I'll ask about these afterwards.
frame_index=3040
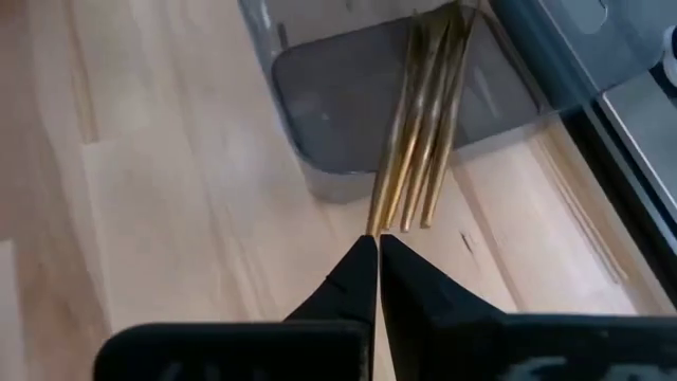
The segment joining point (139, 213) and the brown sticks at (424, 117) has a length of 19 centimetres.
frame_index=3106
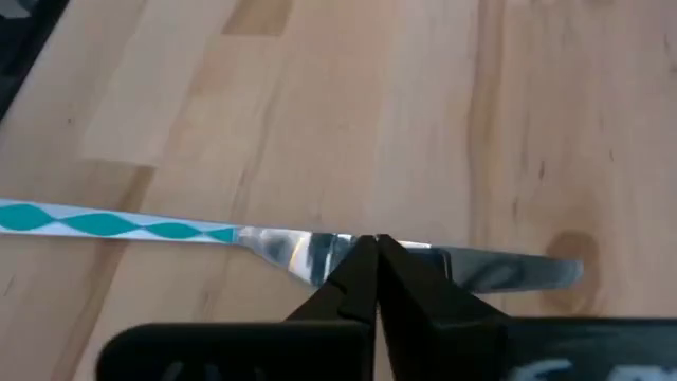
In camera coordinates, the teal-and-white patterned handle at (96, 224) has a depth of 14 centimetres.
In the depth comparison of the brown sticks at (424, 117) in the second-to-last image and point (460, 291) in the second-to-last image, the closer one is point (460, 291) in the second-to-last image.
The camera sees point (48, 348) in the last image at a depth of 13 centimetres.
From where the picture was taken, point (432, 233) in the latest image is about 12 centimetres away.
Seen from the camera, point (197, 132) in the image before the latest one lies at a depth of 22 centimetres.
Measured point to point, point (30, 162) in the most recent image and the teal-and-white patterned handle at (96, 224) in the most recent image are 6 centimetres apart.
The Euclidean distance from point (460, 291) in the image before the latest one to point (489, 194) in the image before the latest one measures 17 centimetres.
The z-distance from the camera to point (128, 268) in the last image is 13 centimetres.
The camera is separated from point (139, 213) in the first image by 20 centimetres.
